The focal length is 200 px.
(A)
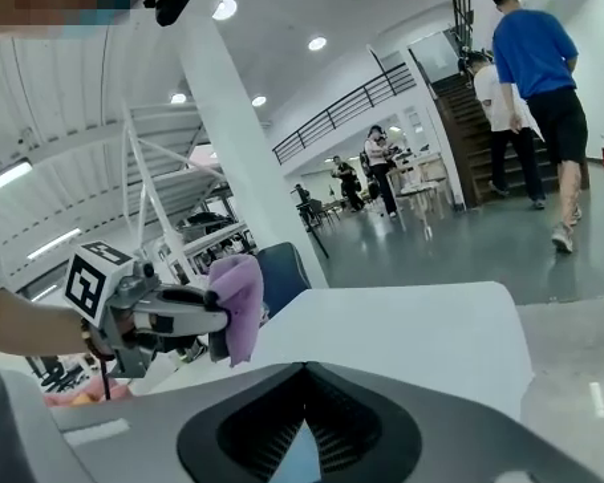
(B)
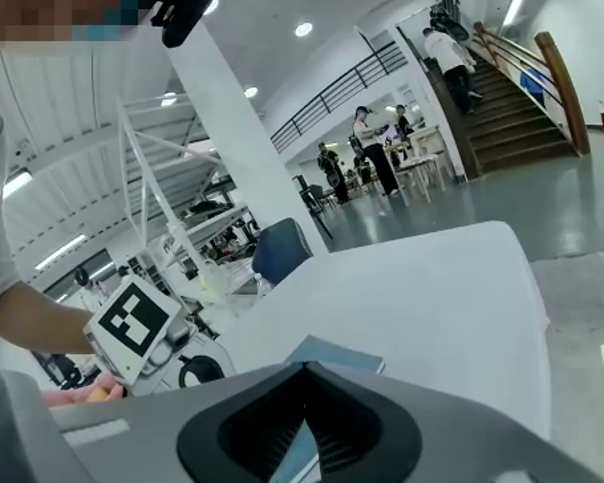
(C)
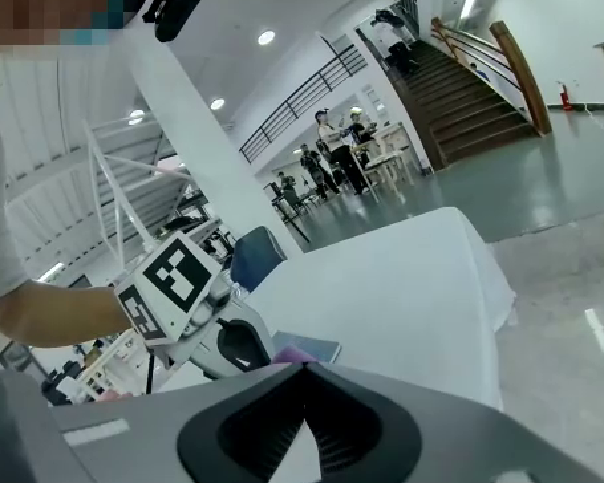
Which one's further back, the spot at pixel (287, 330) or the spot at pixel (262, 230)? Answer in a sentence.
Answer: Between the spot at pixel (262, 230) and the spot at pixel (287, 330), the one that lies farther from the camera is the spot at pixel (262, 230).
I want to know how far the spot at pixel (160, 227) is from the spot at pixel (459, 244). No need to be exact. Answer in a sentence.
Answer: The vector from the spot at pixel (160, 227) to the spot at pixel (459, 244) has a length of 71 in.
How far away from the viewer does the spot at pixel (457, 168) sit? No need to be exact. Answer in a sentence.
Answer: The camera's distance to the spot at pixel (457, 168) comes out to 70 in.
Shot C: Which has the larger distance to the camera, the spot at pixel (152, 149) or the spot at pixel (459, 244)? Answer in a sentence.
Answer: Between the spot at pixel (152, 149) and the spot at pixel (459, 244), the greater distance from the camera belongs to the spot at pixel (152, 149).
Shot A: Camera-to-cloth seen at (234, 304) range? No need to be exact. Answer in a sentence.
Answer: Along the camera's viewing axis, the cloth seen at (234, 304) is 8 in out.
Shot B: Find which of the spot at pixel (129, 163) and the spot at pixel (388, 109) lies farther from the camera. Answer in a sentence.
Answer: Seen from the camera, of the spot at pixel (129, 163) and the spot at pixel (388, 109) the further one is the spot at pixel (388, 109).
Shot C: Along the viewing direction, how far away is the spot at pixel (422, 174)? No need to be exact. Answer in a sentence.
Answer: The range from the camera to the spot at pixel (422, 174) is 90 in.
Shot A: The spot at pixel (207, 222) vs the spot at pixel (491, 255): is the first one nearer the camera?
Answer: No
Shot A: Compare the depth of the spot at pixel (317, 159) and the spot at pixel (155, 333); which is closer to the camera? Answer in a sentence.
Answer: Of the spot at pixel (317, 159) and the spot at pixel (155, 333), the one in front from the camera's view is the spot at pixel (155, 333).
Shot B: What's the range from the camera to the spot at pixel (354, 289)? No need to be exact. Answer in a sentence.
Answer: The camera sees the spot at pixel (354, 289) at a depth of 16 in.
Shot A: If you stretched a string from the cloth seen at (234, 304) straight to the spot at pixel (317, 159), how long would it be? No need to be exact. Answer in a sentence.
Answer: Going straight from the cloth seen at (234, 304) to the spot at pixel (317, 159) covers 281 in.
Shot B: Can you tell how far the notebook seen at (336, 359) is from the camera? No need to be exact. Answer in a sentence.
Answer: Seen from the camera, the notebook seen at (336, 359) lies at a depth of 10 in.
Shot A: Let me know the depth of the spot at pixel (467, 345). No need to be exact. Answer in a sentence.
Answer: Seen from the camera, the spot at pixel (467, 345) lies at a depth of 9 in.
